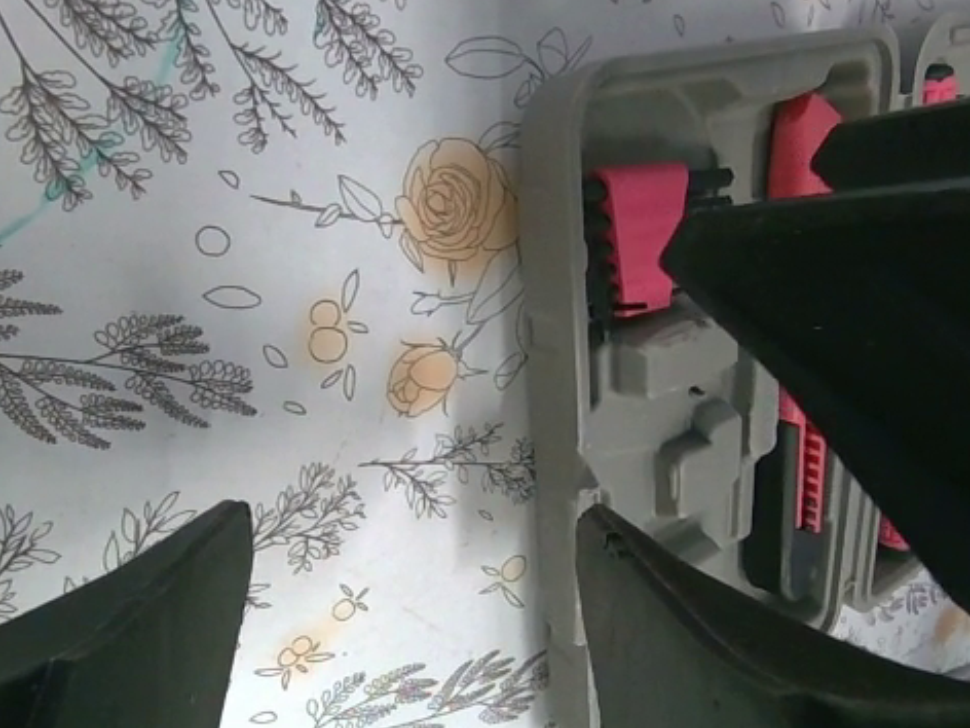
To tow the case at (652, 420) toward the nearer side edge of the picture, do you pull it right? yes
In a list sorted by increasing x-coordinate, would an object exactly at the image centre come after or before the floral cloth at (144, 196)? after
